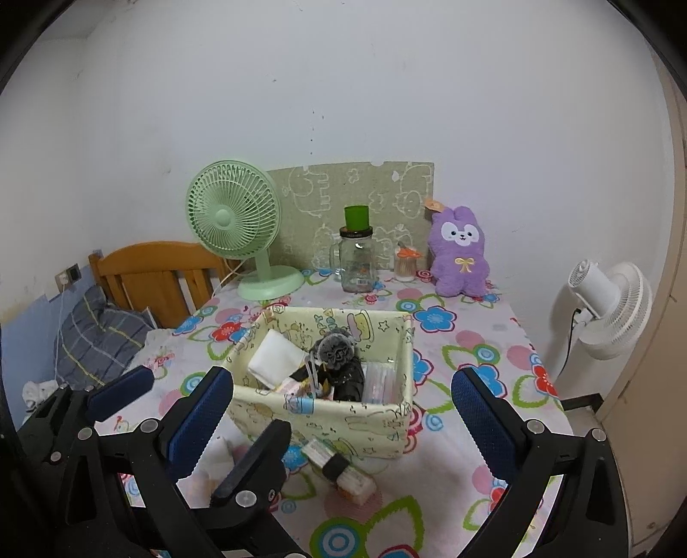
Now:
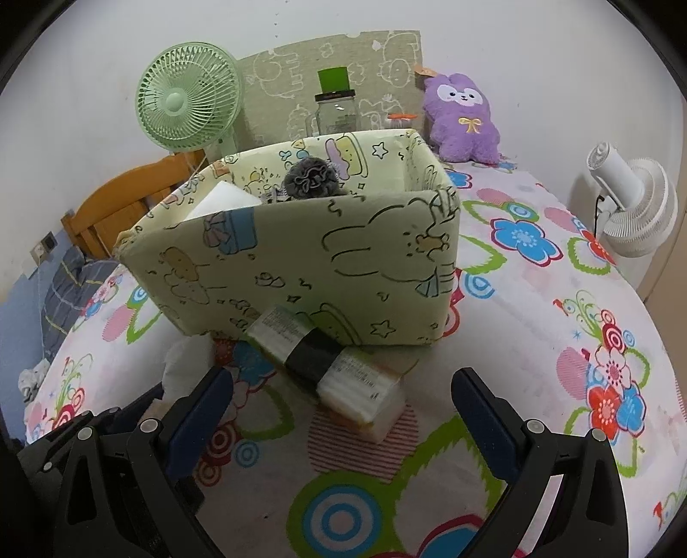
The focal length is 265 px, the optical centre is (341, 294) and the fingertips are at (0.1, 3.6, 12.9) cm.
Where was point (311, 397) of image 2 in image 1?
[329, 481]
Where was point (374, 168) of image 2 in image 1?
[378, 337]
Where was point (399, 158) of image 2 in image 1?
[396, 331]
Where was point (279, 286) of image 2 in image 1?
[318, 428]
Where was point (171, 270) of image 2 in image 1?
[253, 409]
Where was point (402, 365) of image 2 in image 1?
[379, 467]
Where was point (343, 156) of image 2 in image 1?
[358, 326]
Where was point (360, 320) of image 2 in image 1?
[357, 446]
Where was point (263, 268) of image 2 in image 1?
[312, 421]
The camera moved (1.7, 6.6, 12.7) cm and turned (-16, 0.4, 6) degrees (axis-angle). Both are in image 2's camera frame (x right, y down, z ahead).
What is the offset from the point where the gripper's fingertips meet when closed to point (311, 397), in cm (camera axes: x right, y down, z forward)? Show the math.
Same point in image 1: (329, 481)
Lens distortion: too large to triangulate
Depth: about 10.9 cm
Right of the camera: about -1.3 cm
Down from the camera: about 4.5 cm
Offset = (right, down, depth) - fingertips = (-1.3, 4.5, 10.9) - (0.1, 3.6, 12.9) = (-1.4, 0.9, -2.0) cm
Between the fingers? yes
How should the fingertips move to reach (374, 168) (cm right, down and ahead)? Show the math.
Same point in image 1: (378, 337)
Lens distortion: too large to triangulate
Depth: about 21.3 cm
Right of the camera: about 2.9 cm
Down from the camera: about -11.0 cm
Offset = (right, down, depth) - fingertips = (2.9, -11.0, 21.3) - (0.1, 3.6, 12.9) = (2.8, -14.6, 8.4) cm
Between the fingers? no
